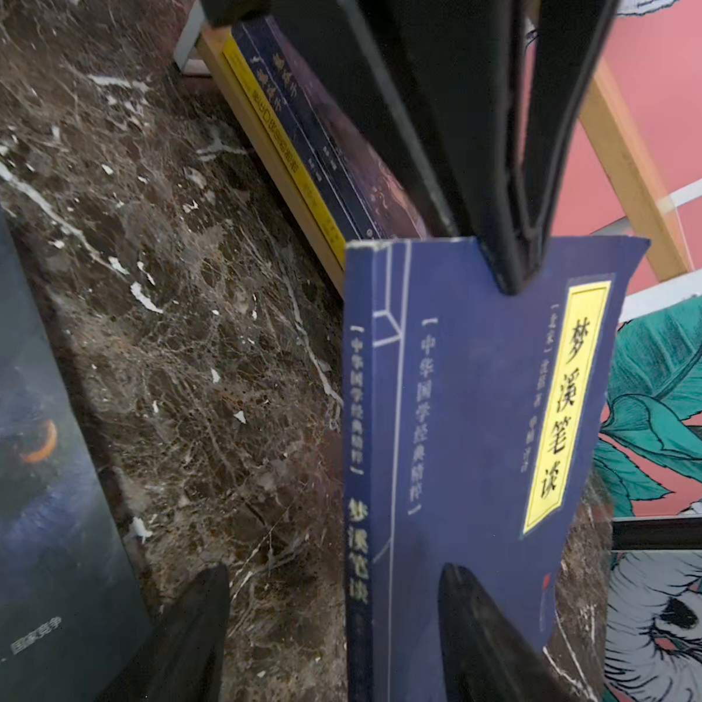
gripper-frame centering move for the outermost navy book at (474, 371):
3.9 centimeters right, 3.9 centimeters up
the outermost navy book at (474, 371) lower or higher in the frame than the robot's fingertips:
higher
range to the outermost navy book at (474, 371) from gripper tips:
6.3 centimeters
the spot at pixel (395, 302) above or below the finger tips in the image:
above
